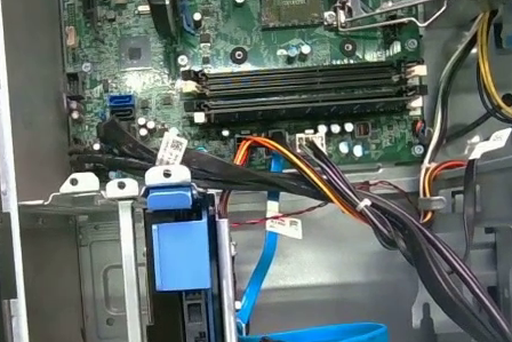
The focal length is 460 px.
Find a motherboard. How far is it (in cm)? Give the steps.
Location: (223, 49)
Endpoints: (64, 61), (420, 61)
Size in pixels = 420 - 64 = 356 px
Real size ≈ 24.0 cm
Depth = focal length · real size / size in pixels = 460 · 24.0 / 356 = 31.0 cm
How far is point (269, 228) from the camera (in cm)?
26.5
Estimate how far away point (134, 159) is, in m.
0.258
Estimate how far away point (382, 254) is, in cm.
32.9
